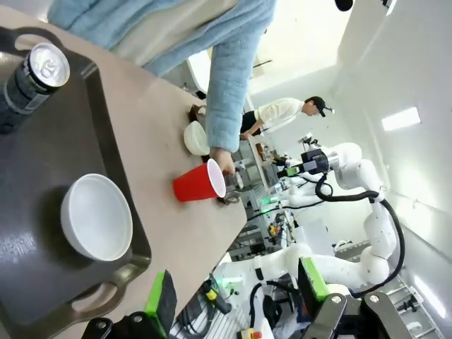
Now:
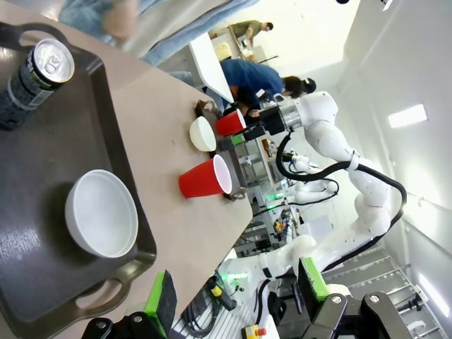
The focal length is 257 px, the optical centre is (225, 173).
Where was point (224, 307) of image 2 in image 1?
[220, 311]
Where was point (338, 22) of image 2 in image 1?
[332, 25]
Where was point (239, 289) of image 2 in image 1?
[234, 292]
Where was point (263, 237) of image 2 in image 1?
[258, 241]
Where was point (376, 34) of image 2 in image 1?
[370, 38]
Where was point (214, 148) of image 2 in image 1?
[208, 152]
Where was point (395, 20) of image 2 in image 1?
[388, 23]
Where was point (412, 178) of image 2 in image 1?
[406, 180]
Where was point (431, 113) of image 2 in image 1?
[424, 115]
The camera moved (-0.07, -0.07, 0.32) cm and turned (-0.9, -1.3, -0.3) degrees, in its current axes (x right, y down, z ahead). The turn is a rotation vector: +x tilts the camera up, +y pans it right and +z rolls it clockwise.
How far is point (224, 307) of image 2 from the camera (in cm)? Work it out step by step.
Match in image 1: (220, 311)
Lens distortion: too large to triangulate
Depth: about 88.1 cm
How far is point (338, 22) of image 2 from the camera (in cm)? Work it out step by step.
Match in image 1: (332, 25)
Lens distortion: too large to triangulate
Depth: about 356.3 cm
